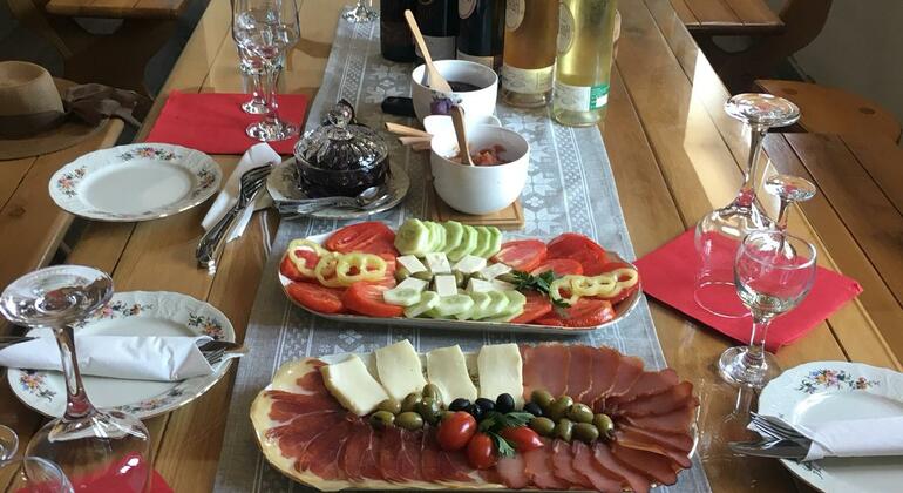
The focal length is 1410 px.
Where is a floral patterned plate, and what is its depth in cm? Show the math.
Position in the image: (134, 324)
Edge pixels: (24, 402), (225, 317)
Size in the image = sqrt((225 - 24)**2 + (402 - 317)**2) = 218 px
Actual size ~ 19.7 cm
Distance from the camera = focal length * actual size / size in the image = 1410 * 19.7 / 218 = 127.4 cm
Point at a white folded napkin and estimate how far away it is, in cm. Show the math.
Position in the image: (232, 190)
Edge pixels: (208, 229), (267, 144)
Size in the image = sqrt((267 - 208)**2 + (229 - 144)**2) = 103 px
Actual size ~ 10.9 cm
Distance from the camera = focal length * actual size / size in the image = 1410 * 10.9 / 103 = 149.2 cm
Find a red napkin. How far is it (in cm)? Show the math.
Position in the image: (680, 288)
Edge pixels: (640, 274), (830, 313)
Size in the image = sqrt((830 - 640)**2 + (313 - 274)**2) = 194 px
Actual size ~ 18.7 cm
Distance from the camera = focal length * actual size / size in the image = 1410 * 18.7 / 194 = 135.9 cm
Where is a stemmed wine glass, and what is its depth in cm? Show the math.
Position in the image: (740, 209)
Edge pixels: (710, 310), (768, 94)
Size in the image = sqrt((768 - 710)**2 + (310 - 94)**2) = 224 px
Actual size ~ 22.1 cm
Distance from the camera = focal length * actual size / size in the image = 1410 * 22.1 / 224 = 139.1 cm
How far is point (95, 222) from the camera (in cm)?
143.8
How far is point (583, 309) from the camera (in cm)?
128.5
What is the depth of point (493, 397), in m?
1.171
